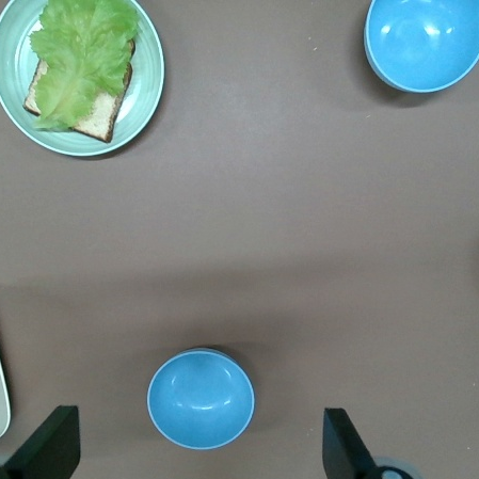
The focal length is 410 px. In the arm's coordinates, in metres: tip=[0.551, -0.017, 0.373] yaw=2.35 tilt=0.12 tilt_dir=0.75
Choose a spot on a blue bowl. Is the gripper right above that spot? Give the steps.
Blue bowl: pixel (201, 395)
Going straight down, the gripper lands at: (222, 249)
Gap right in the picture ≈ -0.033 m
Gap up in the picture ≈ -0.197 m
Picture right, in the arm's axes = (cos(yaw), sin(yaw)) = (cos(2.35), sin(2.35)) = (-0.703, 0.711)
Picture up, in the arm's axes = (-sin(yaw), cos(yaw)) = (-0.711, -0.703)
Move = gap right × picture right + gap up × picture up = -0.033 × (-0.703, 0.711) + (-0.197) × (-0.711, -0.703) = (0.163, 0.115) m
Target = tip + move = (0.551, -0.017) + (0.163, 0.115) = (0.714, 0.098) m
Length of the move = √(0.163² + 0.115²) = 0.199 m
Lined up (within 0.02 m)? 0.199 ≥ 0.02, so no
